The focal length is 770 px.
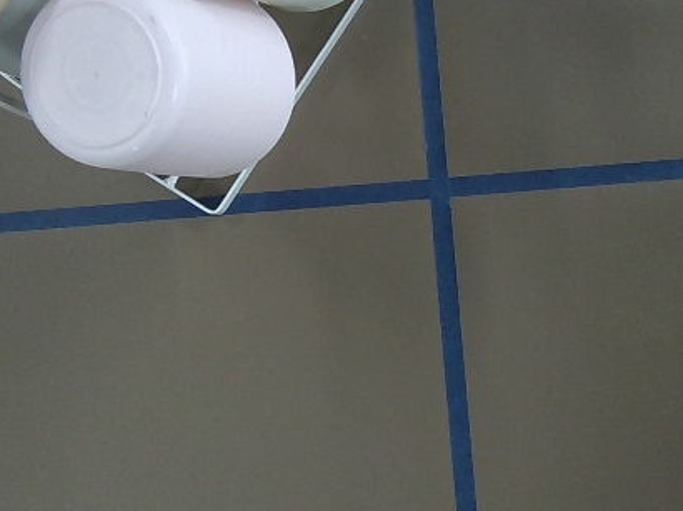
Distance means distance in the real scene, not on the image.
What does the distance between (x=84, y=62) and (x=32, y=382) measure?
21.8 centimetres

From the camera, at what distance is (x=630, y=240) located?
0.384 meters

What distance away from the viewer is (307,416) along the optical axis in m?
0.390

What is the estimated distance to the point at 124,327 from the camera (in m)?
0.392

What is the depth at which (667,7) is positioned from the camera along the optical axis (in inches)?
15.04

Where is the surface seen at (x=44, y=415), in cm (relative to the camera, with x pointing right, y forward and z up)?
(-15.0, 39.4, -8.0)

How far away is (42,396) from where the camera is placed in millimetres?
393

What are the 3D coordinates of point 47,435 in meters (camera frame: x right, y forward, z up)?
(-0.148, 0.394, -0.090)

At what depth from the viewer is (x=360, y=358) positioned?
0.389 meters

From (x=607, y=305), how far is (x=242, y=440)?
0.192 metres

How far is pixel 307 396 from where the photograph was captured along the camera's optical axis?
0.390 metres

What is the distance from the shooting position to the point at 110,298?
392mm

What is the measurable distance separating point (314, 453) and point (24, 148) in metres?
0.213

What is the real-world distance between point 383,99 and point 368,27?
37mm

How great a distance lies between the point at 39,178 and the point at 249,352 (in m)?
0.139

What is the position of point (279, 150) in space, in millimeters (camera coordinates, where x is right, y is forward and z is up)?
(-32, 388, 53)

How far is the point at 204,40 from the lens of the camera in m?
0.239

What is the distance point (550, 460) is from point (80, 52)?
11.35 inches
